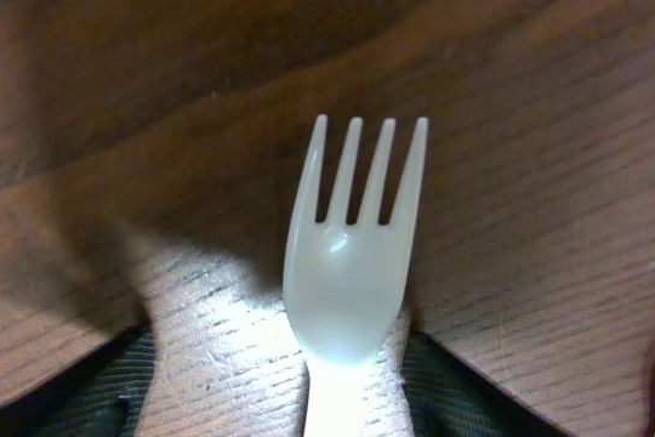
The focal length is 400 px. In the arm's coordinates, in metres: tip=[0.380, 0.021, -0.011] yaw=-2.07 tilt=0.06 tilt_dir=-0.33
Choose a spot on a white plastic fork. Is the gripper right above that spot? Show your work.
White plastic fork: at (347, 260)
Going straight down, the gripper lands at: (274, 353)
Error right in the image ~ 0.015 m
Error up in the image ~ 0.029 m
Image right, in the arm's axes = (cos(yaw), sin(yaw)) = (cos(-2.07), sin(-2.07)) = (-0.479, -0.878)
Image up, in the arm's axes = (-sin(yaw), cos(yaw)) = (0.878, -0.479)
Move = error right * image right + error up * image up = 0.015 * (-0.479, -0.878) + 0.029 * (0.878, -0.479) = (0.018, -0.027) m
New position = tip + move = (0.380, 0.021) + (0.018, -0.027) = (0.398, -0.006) m
Length of the move = sqrt(0.018**2 + (-0.027)**2) = 0.032 m
Lined up (within 0.02 m)? 0.032 >= 0.02, so no
